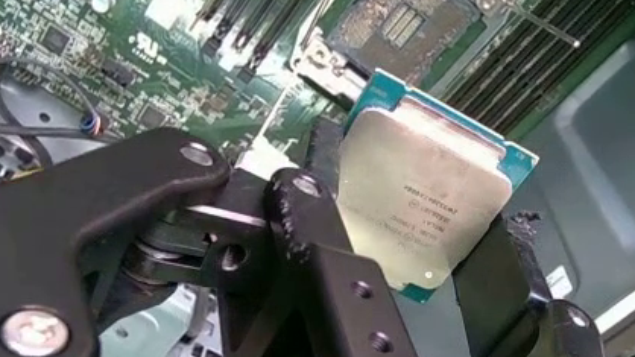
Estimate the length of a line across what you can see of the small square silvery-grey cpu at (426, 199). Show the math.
Actual size ≈ 4.1 cm
Edges: (339, 148), (483, 233)
Size in pixels = √((483 − 339)² + (233 − 148)²) = 167 px
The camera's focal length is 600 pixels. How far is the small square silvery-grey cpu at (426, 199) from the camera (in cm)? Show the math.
Distance = focal length × actual size ÷ size in pixels = 600 × 4.1 ÷ 167 = 14.7 cm
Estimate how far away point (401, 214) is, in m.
0.148
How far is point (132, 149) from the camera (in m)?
0.096
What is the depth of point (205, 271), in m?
0.106
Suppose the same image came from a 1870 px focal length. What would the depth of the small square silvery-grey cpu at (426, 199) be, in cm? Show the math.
Distance = focal length × actual size ÷ size in pixels = 1870 × 4.1 ÷ 167 = 45.9 cm
